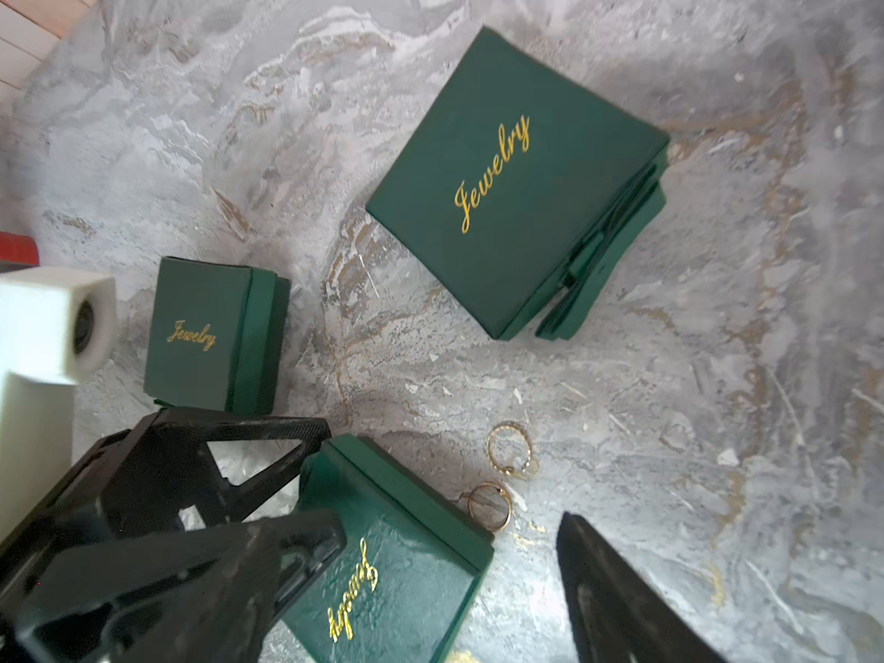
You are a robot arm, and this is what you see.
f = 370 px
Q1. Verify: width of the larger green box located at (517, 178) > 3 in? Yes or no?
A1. Yes.

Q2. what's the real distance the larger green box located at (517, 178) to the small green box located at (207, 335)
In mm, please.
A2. Around 188 mm.

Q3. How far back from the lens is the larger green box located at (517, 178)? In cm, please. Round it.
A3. Roughly 14 cm.

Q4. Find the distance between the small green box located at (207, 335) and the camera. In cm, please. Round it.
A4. Its depth is about 22 cm.

